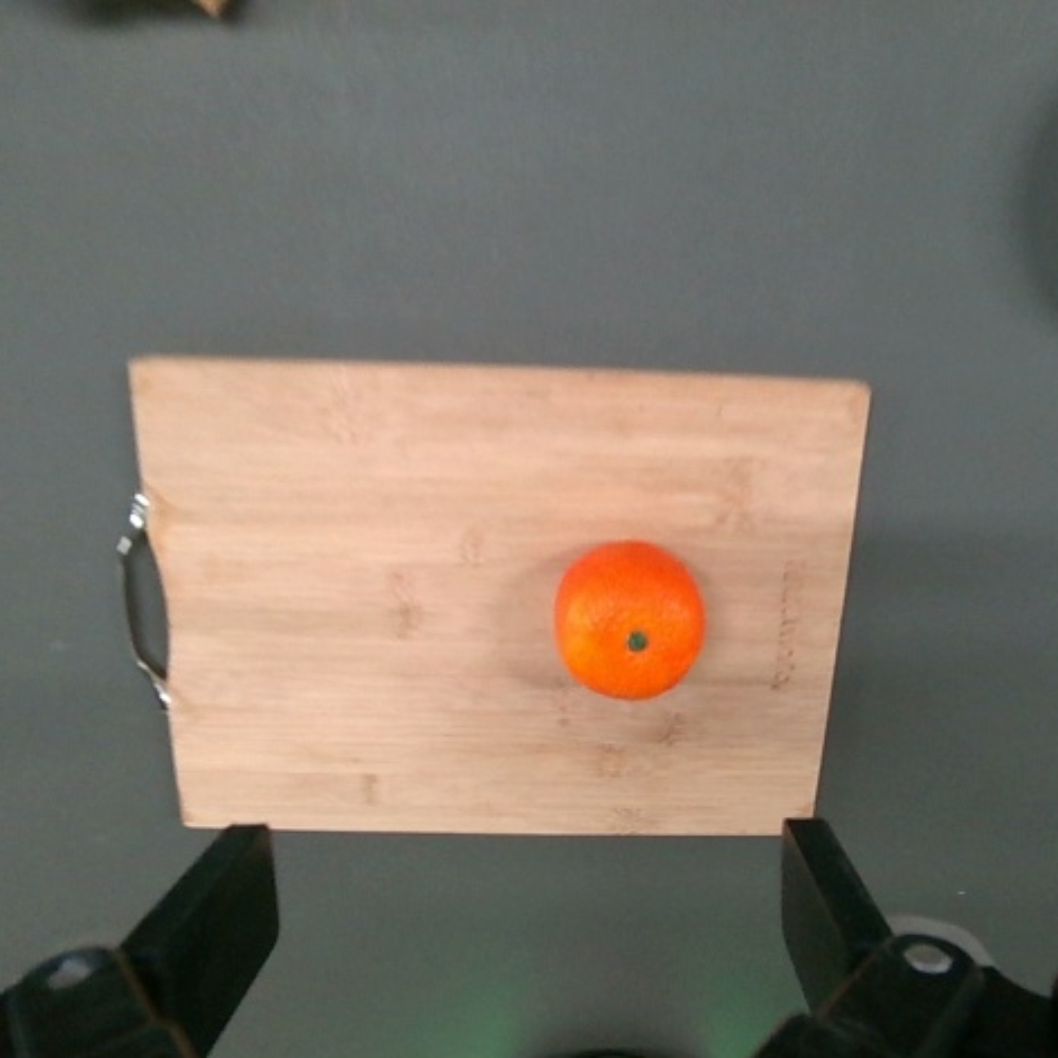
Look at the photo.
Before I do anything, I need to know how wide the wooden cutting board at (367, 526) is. 32.7 cm.
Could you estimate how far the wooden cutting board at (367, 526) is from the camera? 40.8 cm.
